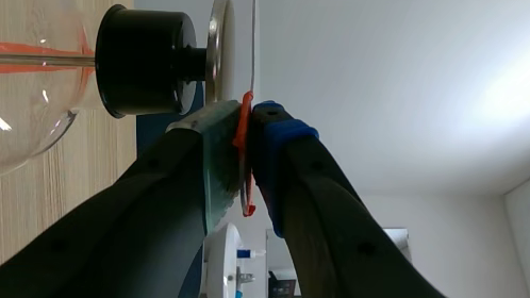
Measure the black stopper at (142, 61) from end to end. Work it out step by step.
True size ≈ 3.6 cm
Opposite edges: (95, 61), (205, 61)
Size in pixels = 205 − 95 = 110 px
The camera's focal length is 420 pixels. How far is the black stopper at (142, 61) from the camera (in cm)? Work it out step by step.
Depth = focal length × true size / size in pixels = 420 × 3.6 / 110 = 13.7 cm
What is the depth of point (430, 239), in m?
2.727
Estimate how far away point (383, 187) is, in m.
2.741
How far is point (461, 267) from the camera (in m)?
2.642
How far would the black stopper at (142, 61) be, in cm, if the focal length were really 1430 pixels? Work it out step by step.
Depth = focal length × true size / size in pixels = 1430 × 3.6 / 110 = 46.8 cm
